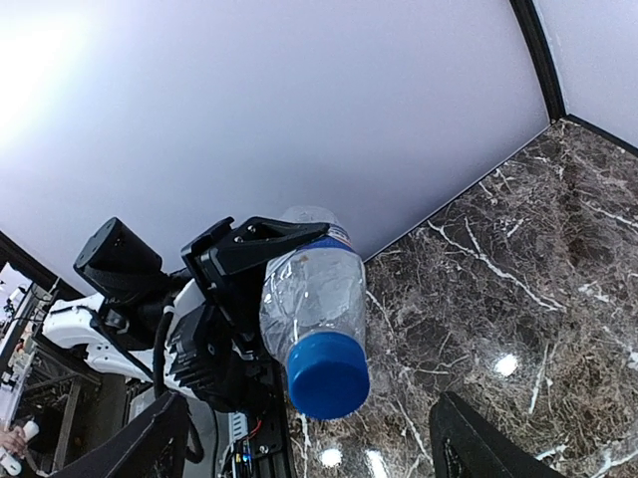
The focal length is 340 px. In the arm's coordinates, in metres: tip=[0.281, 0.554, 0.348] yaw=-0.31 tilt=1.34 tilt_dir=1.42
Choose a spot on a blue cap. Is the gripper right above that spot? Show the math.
Blue cap: pixel (329, 380)
Spot straight below the gripper: (490, 473)
Offset right in the picture: about -0.003 m
Offset up in the picture: about 0.018 m
Picture right, in the arm's axes = (cos(yaw), sin(yaw)) = (cos(-0.31), sin(-0.31)) = (0.952, -0.305)
Picture up, in the arm's axes = (-sin(yaw), cos(yaw)) = (0.305, 0.952)
Move = offset right * picture right + offset up * picture up = -0.003 * (0.952, -0.305) + 0.018 * (0.305, 0.952) = (0.003, 0.018) m
New position = tip + move = (0.281, 0.554) + (0.003, 0.018) = (0.284, 0.572) m
Distance to move = sqrt(0.003^2 + 0.018^2) = 0.018 m
Lined up (within 0.02 m)? 0.018 < 0.02, so yes
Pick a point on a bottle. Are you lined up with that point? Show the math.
Bottle: pixel (313, 296)
Spot straight below the gripper: (490, 473)
Offset right in the picture: about -0.016 m
Offset up in the picture: about 0.069 m
Picture right, in the arm's axes = (cos(yaw), sin(yaw)) = (cos(-0.31), sin(-0.31)) = (0.952, -0.305)
Picture up, in the arm's axes = (-sin(yaw), cos(yaw)) = (0.305, 0.952)
Move = offset right * picture right + offset up * picture up = -0.016 * (0.952, -0.305) + 0.069 * (0.305, 0.952) = (0.006, 0.071) m
New position = tip + move = (0.281, 0.554) + (0.006, 0.071) = (0.287, 0.625) m
Distance to move = sqrt(0.006^2 + 0.071^2) = 0.071 m
Lined up (within 0.02 m)? 0.071 >= 0.02, so no
